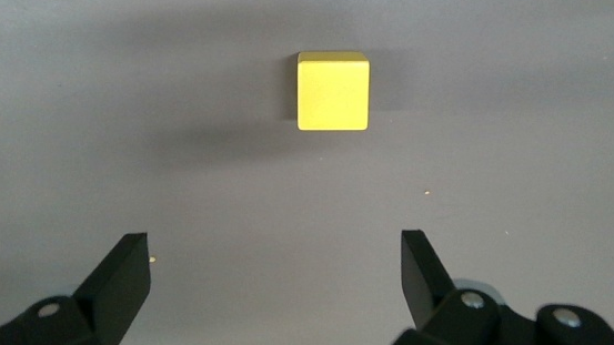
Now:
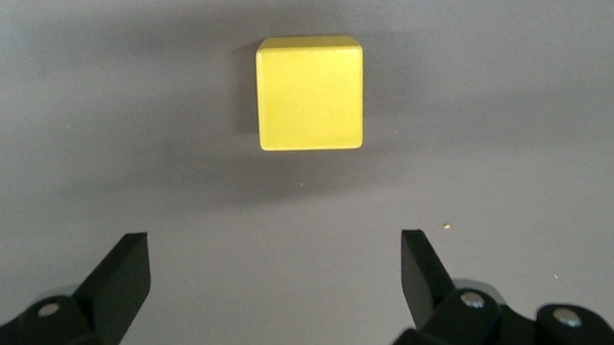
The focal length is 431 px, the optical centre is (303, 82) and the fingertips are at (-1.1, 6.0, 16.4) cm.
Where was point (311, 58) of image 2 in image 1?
[334, 68]
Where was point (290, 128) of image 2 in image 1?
[318, 115]
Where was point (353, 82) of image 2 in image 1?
[362, 86]
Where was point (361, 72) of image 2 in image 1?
[368, 79]
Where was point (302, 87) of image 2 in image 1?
[327, 88]
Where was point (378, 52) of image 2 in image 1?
[380, 64]
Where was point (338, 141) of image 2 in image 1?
[350, 125]
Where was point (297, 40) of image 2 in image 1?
[323, 54]
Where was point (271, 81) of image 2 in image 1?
[307, 83]
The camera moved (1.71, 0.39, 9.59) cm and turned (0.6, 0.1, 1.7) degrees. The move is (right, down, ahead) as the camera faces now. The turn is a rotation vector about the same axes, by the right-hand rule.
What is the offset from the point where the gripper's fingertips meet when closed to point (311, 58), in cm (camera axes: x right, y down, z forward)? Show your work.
In image 1: (334, 68)
Lens distortion: small
Corrected for the turn = (334, 68) rotated by (-0.6, -0.1, -1.7) degrees = (333, 72)
Shift in x = 333 - 311 = 22 px
Pixels from centre = 333 - 303 = 30 px
Depth = (focal length · move right - pixels from centre · move ahead) / shift = (431 · 1.71 - 30 · 9.59) / 22 = (737.01 - 287.7) / 22 = 449.31 / 22 = 20.4 cm
Right of the camera = (x - centre x) · depth / focal length = (311 - 303) · 20.4 / 431 = 0.4 cm
Down from the camera = (y - centre y) · depth / focal length = (58 - 82) · 20.4 / 431 = -1.1 cm
From the fingertips = (right, down, depth) - fingertips = (0.4, -1.1, 20.4) - (-1.1, 6.0, 16.4) = (1.5, -7.1, 4.0) cm
Between the fingers? no
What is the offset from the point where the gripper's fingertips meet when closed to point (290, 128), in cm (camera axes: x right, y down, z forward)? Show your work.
In image 1: (318, 115)
Lens distortion: small
Corrected for the turn = (318, 115) rotated by (-0.6, -0.1, -1.7) degrees = (318, 119)
Shift in x = 318 - 290 = 28 px
Pixels from centre = 318 - 303 = 15 px
Depth = (focal length · move right - pixels from centre · move ahead) / shift = (431 · 1.71 - 15 · 9.59) / 28 = (737.01 - 143.85) / 28 = 593.16 / 28 = 21.2 cm
Right of the camera = (x - centre x) · depth / focal length = (290 - 303) · 21.2 / 431 = -0.6 cm
Down from the camera = (y - centre y) · depth / focal length = (128 - 82) · 21.2 / 431 = 2.3 cm
From the fingertips = (right, down, depth) - fingertips = (-0.6, 2.3, 21.2) - (-1.1, 6.0, 16.4) = (0.5, -3.7, 4.8) cm
Between the fingers? no
